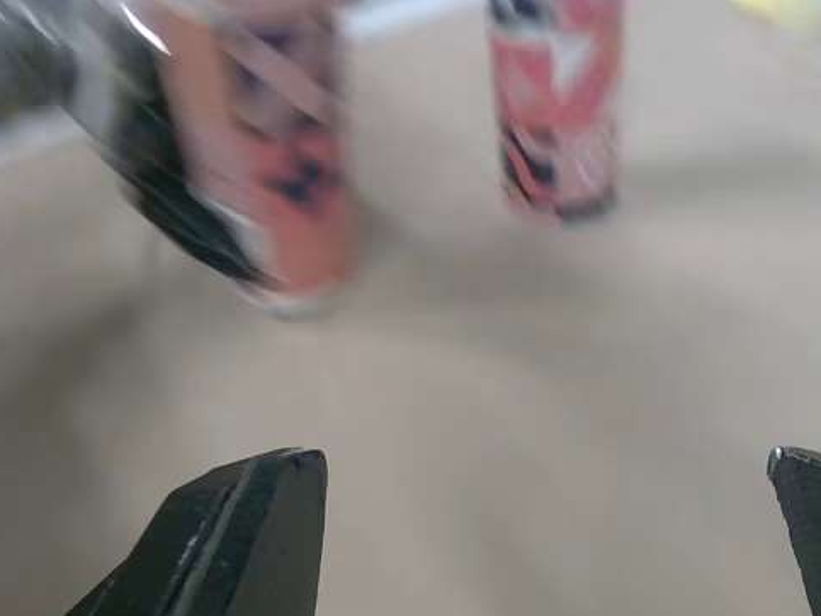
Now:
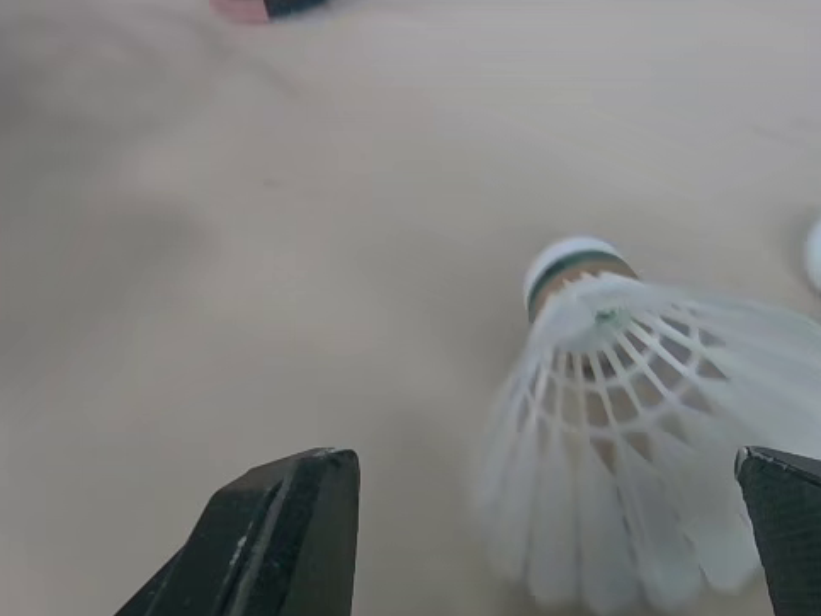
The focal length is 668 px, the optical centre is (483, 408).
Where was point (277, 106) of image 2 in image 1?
[594, 304]
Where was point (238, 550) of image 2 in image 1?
on the gripper
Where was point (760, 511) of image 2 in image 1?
on the gripper
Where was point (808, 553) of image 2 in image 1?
on the gripper
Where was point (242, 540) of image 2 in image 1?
on the gripper
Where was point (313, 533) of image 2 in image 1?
on the gripper
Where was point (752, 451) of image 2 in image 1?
on the gripper
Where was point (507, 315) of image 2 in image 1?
out of view
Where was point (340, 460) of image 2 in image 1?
on the gripper
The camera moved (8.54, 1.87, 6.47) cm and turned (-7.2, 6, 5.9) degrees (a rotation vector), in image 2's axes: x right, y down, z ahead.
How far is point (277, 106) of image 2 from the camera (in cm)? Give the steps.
In image 1: (594, 304)
Lens distortion: small
With the camera's turn undone = (594, 304) rotated by (7.2, -6, -5.9) degrees = (509, 210)
Parallax in x = 509 − 277 = 232 px
Pixels from centre = 509 − 483 = 26 px
Depth = (focal length × move right − pixels from centre × move ahead) / parallax = (668 × 8.54 − 26 × 6.47) / 232 = (5704.72 − 168.22) / 232 = 5536.5 / 232 = 23.9 cm
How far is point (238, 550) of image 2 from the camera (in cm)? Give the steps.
In image 1: it moves with the camera, so can't triangulate
Depth by eye ≈ 6.6 cm
